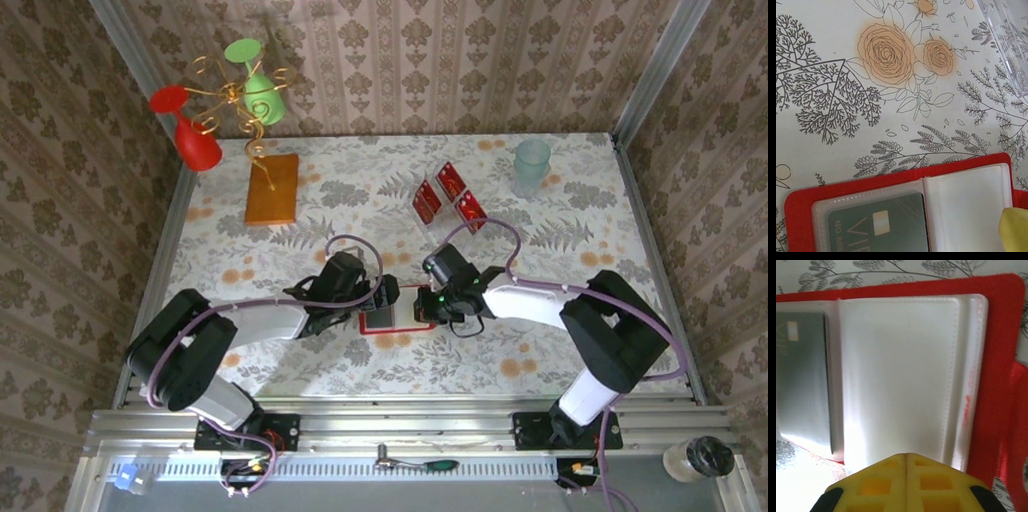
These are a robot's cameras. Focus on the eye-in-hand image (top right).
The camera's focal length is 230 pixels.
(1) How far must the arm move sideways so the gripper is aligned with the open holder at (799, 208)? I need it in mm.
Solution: left by 39 millimeters
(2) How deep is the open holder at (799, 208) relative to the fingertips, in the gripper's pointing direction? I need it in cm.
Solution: about 0.7 centimeters
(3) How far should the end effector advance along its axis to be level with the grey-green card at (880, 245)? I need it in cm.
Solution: about 0.7 centimeters
